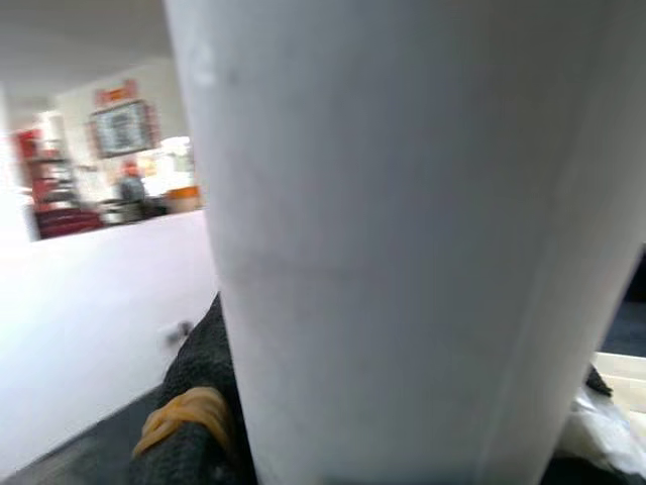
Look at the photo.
Quick sanity check: the spot at 359,291 more than 3.3 centimeters out from the camera? Return a boolean. Answer: True
the depth at the leg located at 404,232, in cm? Answer: Approx. 4.4 centimeters.
how far away is the spot at 450,470 from the camera in this shot
Measure in cm. Answer: Approx. 6.1 centimeters.
Which object has the greater depth, the spot at 170,424 or the spot at 595,138? Answer: The spot at 170,424.
Length of the straight line joining the spot at 450,470 and the leg located at 404,232, in cm? Answer: Approx. 4.1 centimeters.
So how far is the spot at 503,470 from the spot at 266,287, in cm? Answer: Approx. 4.9 centimeters.
